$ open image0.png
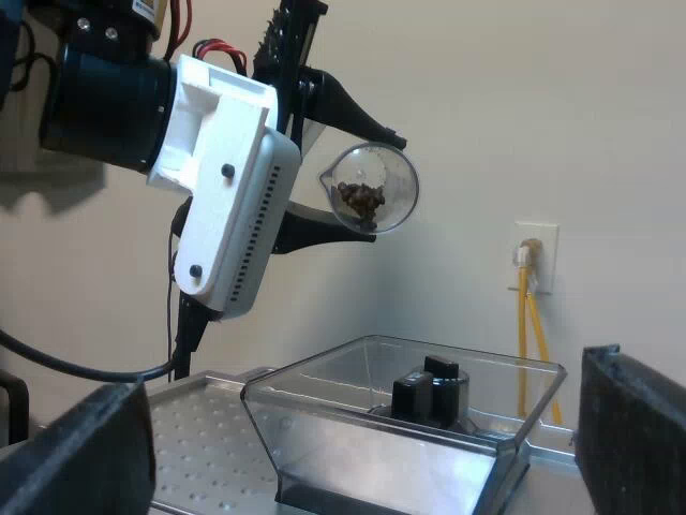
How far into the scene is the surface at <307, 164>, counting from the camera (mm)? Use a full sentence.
Along the camera's viewing axis, the surface at <307, 164> is 1314 millimeters out.
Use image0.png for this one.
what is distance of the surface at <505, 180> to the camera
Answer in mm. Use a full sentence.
The distance from the camera to the surface at <505, 180> is 1158 millimeters.
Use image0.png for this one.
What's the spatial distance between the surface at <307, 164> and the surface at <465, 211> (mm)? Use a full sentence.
Measured point to point, the surface at <307, 164> and the surface at <465, 211> are 337 millimeters apart.
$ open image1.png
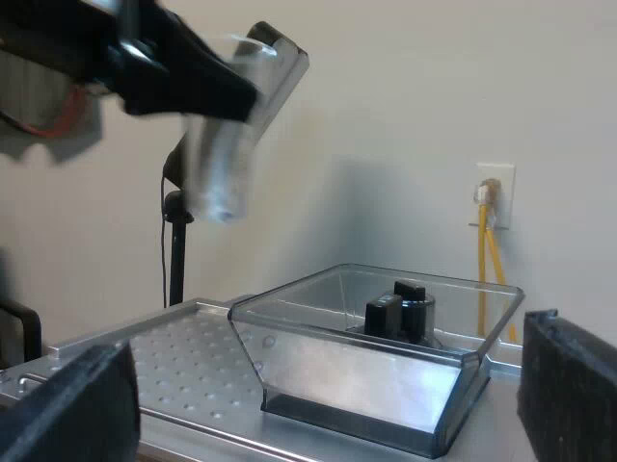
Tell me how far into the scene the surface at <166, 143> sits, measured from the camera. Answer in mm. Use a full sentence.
From where the picture was taken, the surface at <166, 143> is about 1508 millimeters away.
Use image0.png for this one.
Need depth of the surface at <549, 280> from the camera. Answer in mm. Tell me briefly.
The depth of the surface at <549, 280> is 1132 millimeters.
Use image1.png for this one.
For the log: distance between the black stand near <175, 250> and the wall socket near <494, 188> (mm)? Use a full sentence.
distance from the black stand near <175, 250> to the wall socket near <494, 188> is roughly 604 millimeters
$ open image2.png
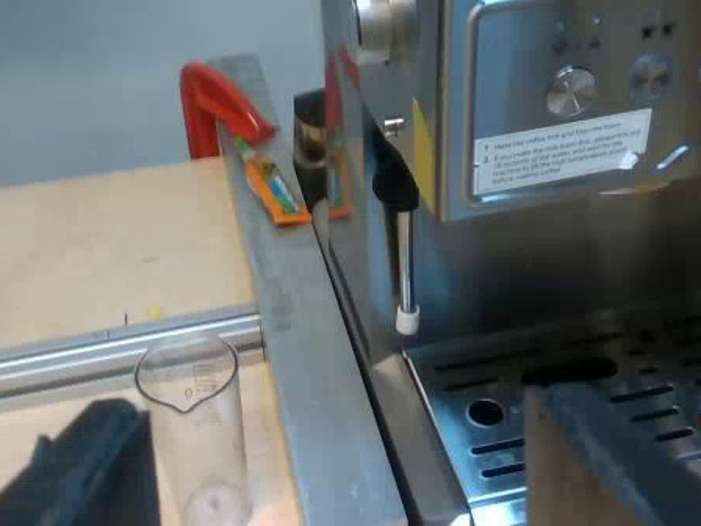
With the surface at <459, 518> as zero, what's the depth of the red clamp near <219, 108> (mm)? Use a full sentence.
Relative to the surface at <459, 518>, the red clamp near <219, 108> is further back by 322 millimeters.
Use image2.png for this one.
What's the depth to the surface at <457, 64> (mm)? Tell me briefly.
The surface at <457, 64> sits 333 millimeters from the camera.
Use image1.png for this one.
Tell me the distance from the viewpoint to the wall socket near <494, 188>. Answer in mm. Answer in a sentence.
The camera's distance to the wall socket near <494, 188> comes out to 1110 millimeters.
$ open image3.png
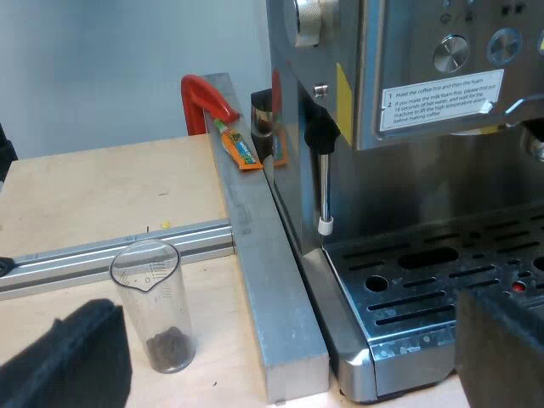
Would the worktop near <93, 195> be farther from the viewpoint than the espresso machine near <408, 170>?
yes
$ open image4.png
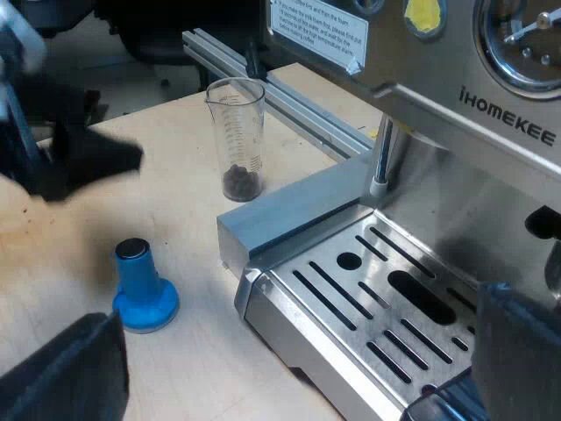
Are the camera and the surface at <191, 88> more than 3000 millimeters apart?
no
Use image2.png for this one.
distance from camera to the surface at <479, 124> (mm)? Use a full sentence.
Looking through the camera, the surface at <479, 124> is about 348 millimeters away.
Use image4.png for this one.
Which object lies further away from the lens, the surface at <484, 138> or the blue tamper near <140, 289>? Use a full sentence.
Ranking the surface at <484, 138> and the blue tamper near <140, 289> by depth, the farther comes out as the blue tamper near <140, 289>.
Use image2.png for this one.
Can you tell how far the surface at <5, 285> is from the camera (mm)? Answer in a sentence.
The camera's distance to the surface at <5, 285> comes out to 712 millimeters.
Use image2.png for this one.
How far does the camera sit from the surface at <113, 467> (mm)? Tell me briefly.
The depth of the surface at <113, 467> is 96 millimeters.
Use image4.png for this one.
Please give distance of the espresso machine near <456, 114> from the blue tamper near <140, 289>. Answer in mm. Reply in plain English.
Straight-line distance, the espresso machine near <456, 114> to the blue tamper near <140, 289>: 284 millimeters.
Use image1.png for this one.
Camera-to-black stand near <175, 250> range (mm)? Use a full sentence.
The z-distance from the camera to the black stand near <175, 250> is 1086 millimeters.
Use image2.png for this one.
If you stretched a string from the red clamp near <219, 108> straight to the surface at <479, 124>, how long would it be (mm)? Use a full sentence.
The distance from the red clamp near <219, 108> to the surface at <479, 124> is 474 millimeters.
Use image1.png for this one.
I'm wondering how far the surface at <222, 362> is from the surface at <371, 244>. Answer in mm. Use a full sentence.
Taking depth into account, the surface at <371, 244> and the surface at <222, 362> are 901 millimeters apart.
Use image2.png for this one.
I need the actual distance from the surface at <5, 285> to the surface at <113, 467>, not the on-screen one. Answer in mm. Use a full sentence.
The surface at <113, 467> lies at a distance from the surface at <5, 285> of about 660 millimeters.
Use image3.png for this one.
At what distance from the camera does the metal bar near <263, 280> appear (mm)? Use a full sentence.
Seen from the camera, the metal bar near <263, 280> lies at a depth of 454 millimeters.
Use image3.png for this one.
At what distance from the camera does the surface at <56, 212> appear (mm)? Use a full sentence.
Along the camera's viewing axis, the surface at <56, 212> is 630 millimeters out.
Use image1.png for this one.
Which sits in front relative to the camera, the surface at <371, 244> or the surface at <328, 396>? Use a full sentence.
Measured from the camera, the closer of the surface at <371, 244> and the surface at <328, 396> is the surface at <328, 396>.
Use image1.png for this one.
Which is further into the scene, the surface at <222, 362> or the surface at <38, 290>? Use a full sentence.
For the surface at <222, 362> versus the surface at <38, 290>, the deeper object is the surface at <38, 290>.
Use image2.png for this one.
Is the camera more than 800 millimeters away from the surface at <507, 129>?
no
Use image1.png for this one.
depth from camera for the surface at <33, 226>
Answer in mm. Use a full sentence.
The surface at <33, 226> has a depth from the camera of 1825 millimeters.
